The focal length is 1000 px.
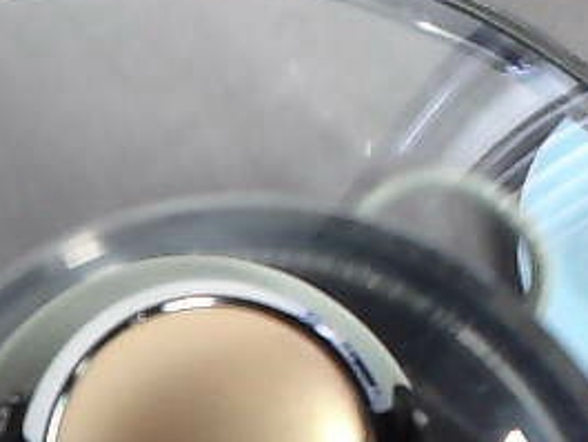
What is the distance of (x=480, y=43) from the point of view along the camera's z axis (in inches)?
7.46

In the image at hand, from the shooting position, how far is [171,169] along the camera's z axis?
0.487 metres

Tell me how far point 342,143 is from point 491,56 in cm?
31.1

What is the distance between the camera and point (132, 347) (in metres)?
0.112

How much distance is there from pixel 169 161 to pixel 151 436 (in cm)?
38.6

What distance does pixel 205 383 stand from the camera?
0.367 feet

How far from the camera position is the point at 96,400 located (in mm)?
110

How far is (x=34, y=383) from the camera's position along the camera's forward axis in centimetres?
12.3

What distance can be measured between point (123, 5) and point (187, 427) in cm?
44.0

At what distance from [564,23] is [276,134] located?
0.160m

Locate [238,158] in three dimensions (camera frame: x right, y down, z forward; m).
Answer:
(-0.027, -0.031, 0.493)

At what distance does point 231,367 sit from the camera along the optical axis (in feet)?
0.370

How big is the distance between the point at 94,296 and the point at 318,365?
3.0cm

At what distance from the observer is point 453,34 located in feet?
0.627

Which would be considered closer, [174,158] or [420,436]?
[420,436]

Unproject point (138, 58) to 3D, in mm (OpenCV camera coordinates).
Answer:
(-79, -83, 509)

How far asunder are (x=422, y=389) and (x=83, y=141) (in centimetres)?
31.4

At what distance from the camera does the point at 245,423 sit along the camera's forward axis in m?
0.111

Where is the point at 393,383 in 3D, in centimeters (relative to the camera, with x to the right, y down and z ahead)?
(1.2, 2.0, 12.5)
